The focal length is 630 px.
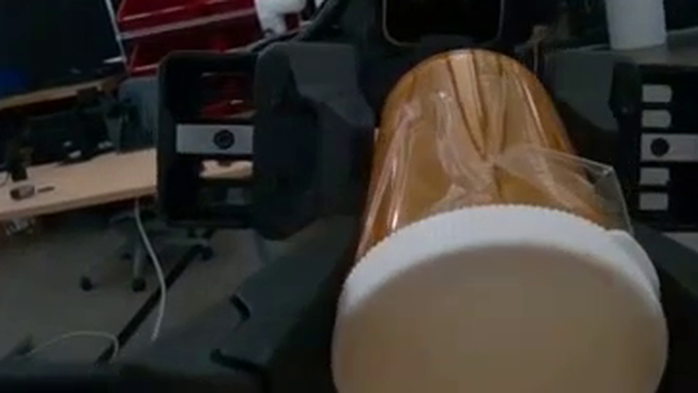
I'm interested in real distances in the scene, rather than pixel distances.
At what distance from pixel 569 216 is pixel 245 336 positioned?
0.039m

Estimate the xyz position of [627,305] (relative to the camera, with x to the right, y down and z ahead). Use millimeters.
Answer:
(33, 13, 71)

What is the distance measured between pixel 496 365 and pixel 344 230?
1.37 inches

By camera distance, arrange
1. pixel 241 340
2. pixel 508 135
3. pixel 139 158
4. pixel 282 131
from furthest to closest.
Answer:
1. pixel 139 158
2. pixel 282 131
3. pixel 508 135
4. pixel 241 340

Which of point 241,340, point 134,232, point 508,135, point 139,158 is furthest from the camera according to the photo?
point 134,232

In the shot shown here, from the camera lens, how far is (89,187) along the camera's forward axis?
2014 mm

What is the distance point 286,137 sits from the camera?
18.3 centimetres

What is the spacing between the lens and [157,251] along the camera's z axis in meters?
3.494

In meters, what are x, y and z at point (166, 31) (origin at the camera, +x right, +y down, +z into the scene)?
(-1.089, -1.004, 3.880)

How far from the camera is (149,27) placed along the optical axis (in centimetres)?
393.5

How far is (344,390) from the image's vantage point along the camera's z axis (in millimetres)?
81

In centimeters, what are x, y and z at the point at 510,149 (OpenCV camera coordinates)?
(2.4, -0.7, 9.1)

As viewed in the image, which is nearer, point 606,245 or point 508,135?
point 606,245

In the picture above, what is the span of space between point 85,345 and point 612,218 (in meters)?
2.916

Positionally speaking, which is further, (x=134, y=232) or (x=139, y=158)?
(x=134, y=232)

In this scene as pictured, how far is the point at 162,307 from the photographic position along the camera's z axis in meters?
2.930

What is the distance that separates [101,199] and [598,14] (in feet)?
14.570

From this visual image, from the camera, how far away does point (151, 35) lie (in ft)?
12.833

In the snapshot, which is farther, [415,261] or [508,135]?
[508,135]

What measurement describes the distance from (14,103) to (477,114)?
14.756ft

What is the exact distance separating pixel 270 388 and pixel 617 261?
0.041 m

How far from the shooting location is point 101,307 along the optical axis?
3.092 metres

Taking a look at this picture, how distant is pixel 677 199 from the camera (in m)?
0.199
